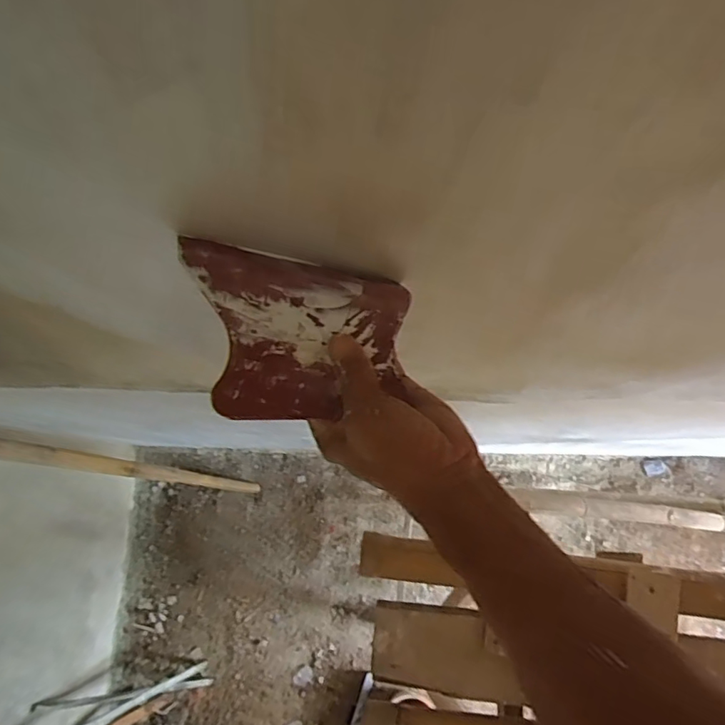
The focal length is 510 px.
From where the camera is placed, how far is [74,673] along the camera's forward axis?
6.885 ft

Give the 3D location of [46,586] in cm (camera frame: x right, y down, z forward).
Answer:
(-119.1, 84.3, 196.8)

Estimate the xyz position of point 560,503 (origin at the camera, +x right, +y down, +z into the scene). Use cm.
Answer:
(51.1, 36.4, 131.8)

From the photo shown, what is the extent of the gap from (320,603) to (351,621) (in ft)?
0.583

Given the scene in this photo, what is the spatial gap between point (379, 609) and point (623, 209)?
729 mm

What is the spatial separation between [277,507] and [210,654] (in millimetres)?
732

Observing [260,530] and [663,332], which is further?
[260,530]

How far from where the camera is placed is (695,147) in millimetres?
241

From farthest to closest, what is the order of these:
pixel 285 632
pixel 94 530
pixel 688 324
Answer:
1. pixel 285 632
2. pixel 94 530
3. pixel 688 324

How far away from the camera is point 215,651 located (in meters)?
2.484

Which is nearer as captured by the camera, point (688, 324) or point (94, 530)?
point (688, 324)

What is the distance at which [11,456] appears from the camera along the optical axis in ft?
4.707

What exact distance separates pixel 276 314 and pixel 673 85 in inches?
9.36

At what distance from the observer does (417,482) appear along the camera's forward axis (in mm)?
303

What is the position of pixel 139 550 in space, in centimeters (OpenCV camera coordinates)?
(-109.4, 92.3, 255.4)

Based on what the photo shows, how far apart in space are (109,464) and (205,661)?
1.270 metres

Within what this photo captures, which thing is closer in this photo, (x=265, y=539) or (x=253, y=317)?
(x=253, y=317)

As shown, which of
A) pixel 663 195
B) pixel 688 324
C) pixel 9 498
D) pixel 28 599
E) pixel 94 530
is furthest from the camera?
pixel 94 530

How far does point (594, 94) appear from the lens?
0.210m

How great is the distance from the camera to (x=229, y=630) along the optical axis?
8.265 ft

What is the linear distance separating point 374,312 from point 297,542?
2.529 metres

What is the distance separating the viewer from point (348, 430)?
310 millimetres

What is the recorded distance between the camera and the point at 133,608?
249.7 centimetres
